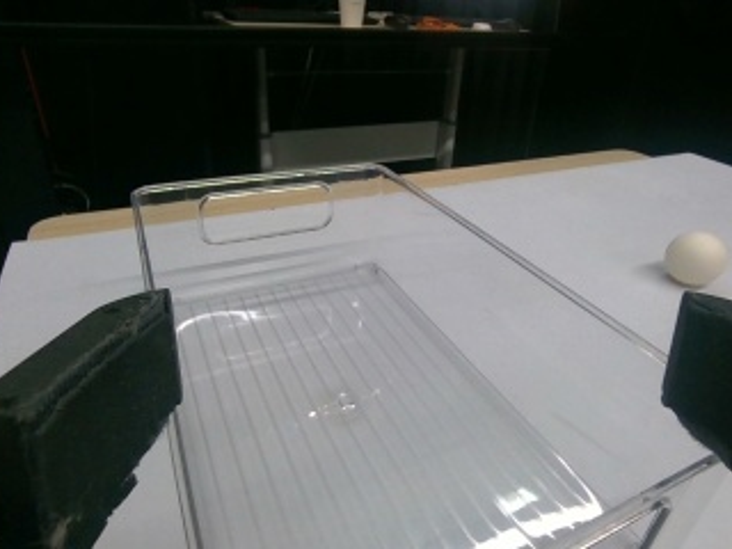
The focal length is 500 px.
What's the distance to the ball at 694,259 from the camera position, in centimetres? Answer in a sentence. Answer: The depth of the ball at 694,259 is 35.1 centimetres.
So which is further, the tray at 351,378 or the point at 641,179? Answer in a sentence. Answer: When the tray at 351,378 and the point at 641,179 are compared by camera distance, the farther is the point at 641,179.
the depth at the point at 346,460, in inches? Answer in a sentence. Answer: The point at 346,460 has a depth from the camera of 8.9 inches.
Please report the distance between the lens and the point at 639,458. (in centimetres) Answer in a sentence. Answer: Looking through the camera, the point at 639,458 is about 21.5 centimetres away.
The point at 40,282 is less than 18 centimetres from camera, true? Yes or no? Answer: No
